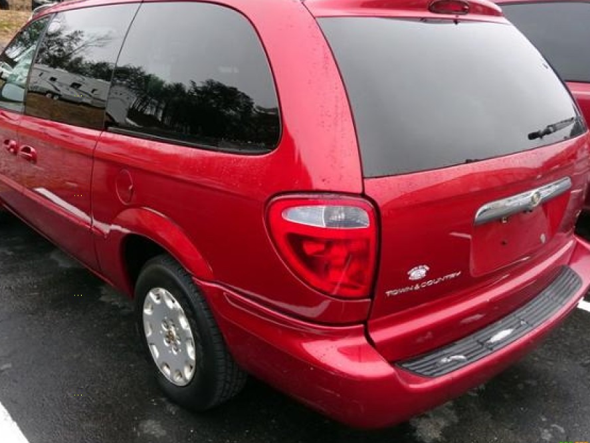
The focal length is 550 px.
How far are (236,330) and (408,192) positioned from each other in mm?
825

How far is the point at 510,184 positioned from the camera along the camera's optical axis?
6.71 ft

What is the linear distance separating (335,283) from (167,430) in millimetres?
1178

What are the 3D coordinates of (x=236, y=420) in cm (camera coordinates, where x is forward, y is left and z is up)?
(248, 27, -90)

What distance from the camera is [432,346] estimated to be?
1.98 m

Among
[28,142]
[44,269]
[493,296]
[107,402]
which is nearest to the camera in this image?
[493,296]

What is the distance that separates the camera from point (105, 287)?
367 centimetres

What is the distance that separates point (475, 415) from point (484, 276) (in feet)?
2.80

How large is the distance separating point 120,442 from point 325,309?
1.19 meters

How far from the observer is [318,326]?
181 cm

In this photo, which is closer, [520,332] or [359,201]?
[359,201]

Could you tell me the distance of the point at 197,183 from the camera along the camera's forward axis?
2038 millimetres

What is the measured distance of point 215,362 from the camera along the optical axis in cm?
225

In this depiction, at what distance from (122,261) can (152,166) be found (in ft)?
2.10

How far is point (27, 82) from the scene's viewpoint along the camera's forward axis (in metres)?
3.38

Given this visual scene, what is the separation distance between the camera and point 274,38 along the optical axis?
191 centimetres

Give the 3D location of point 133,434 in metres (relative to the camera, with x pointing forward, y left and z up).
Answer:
(2.37, 0.70, -0.92)

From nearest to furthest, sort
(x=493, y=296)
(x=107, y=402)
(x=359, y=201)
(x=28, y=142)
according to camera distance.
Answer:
(x=359, y=201)
(x=493, y=296)
(x=107, y=402)
(x=28, y=142)

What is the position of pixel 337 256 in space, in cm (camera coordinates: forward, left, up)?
(175, -14, -11)

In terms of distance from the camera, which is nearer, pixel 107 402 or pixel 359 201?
pixel 359 201

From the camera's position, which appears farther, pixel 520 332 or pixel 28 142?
pixel 28 142

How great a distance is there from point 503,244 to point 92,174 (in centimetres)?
187

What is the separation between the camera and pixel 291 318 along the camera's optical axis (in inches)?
73.0
